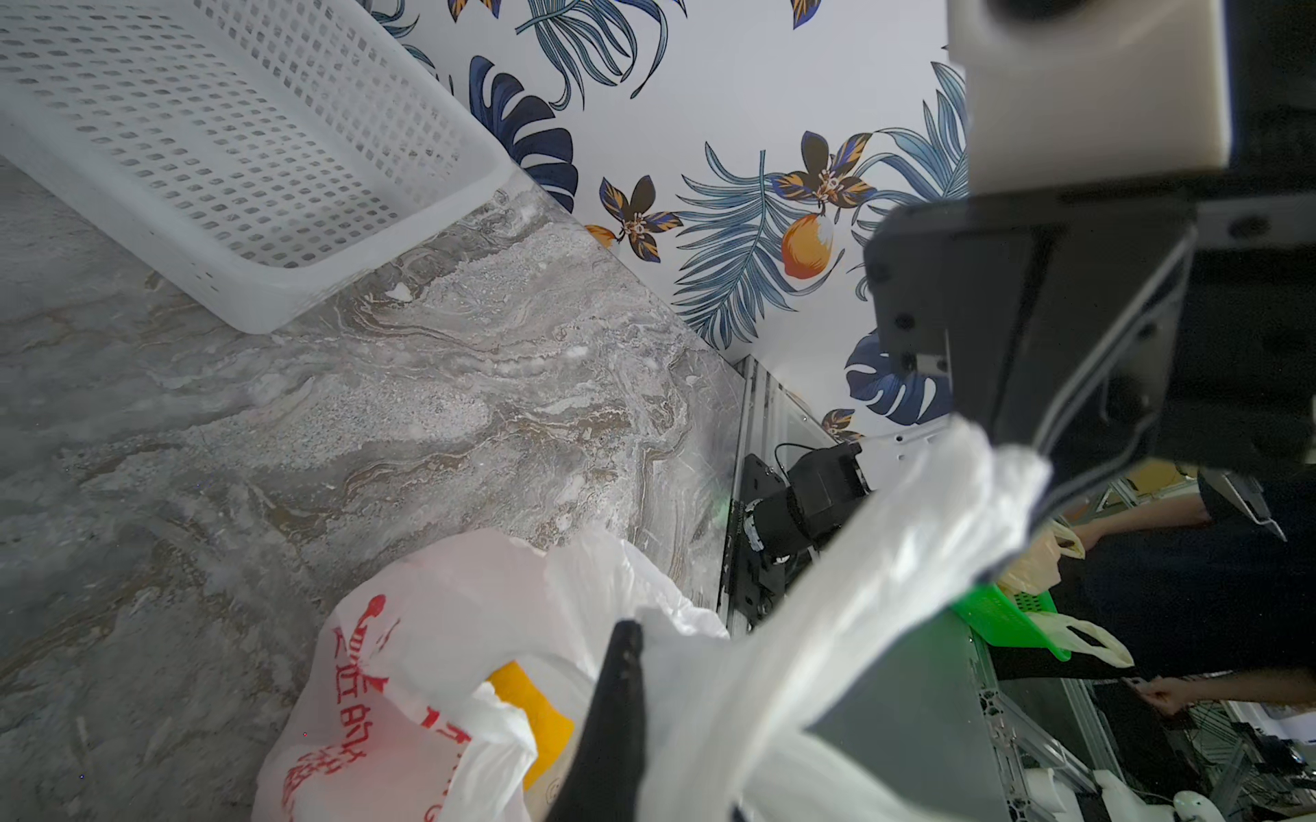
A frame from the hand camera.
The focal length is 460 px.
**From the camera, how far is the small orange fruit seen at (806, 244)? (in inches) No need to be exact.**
25in

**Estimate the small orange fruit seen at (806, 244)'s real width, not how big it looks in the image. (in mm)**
67mm

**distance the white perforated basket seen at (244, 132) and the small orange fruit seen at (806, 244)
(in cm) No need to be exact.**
62cm

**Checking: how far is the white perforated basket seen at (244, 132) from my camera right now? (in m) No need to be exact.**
0.38m

